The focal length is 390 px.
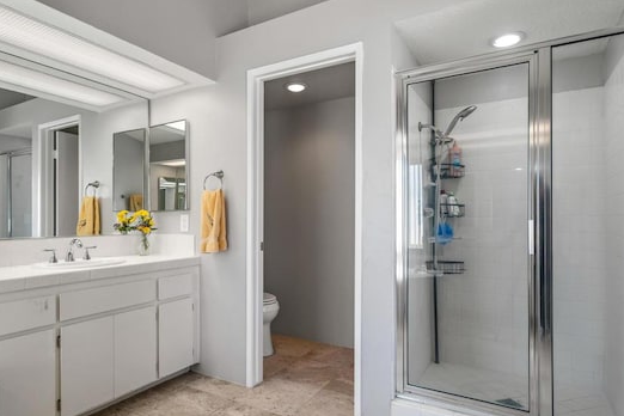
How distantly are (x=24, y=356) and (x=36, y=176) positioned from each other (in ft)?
3.69

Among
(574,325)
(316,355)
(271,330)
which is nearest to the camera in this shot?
(574,325)

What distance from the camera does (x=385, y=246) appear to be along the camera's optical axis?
2163mm

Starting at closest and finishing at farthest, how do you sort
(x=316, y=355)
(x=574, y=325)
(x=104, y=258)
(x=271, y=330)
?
(x=574, y=325) < (x=104, y=258) < (x=316, y=355) < (x=271, y=330)

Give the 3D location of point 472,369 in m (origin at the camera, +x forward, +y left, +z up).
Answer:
(2.27, -0.93, -0.94)

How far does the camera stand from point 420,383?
219 centimetres

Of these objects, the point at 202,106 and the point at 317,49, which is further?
the point at 202,106

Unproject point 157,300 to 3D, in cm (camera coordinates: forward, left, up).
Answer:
(253, 102, -61)

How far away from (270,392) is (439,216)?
5.19 feet

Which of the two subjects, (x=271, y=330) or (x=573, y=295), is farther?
(x=271, y=330)

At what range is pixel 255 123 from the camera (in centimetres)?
268

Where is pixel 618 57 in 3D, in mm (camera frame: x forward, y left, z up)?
(1934, -1479, 724)

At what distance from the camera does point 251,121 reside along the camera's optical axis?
2.67 m

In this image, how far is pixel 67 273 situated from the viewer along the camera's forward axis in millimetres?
2024

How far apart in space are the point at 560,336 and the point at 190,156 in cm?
258

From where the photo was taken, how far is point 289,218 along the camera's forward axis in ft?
12.7

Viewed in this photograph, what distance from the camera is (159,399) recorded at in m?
2.43

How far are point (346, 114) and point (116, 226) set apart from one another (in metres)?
2.15

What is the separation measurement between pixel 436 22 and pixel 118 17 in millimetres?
1765

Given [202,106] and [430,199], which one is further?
[202,106]

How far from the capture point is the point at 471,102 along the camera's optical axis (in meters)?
2.27

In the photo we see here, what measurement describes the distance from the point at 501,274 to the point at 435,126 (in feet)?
3.10

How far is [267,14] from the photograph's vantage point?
3.04 meters
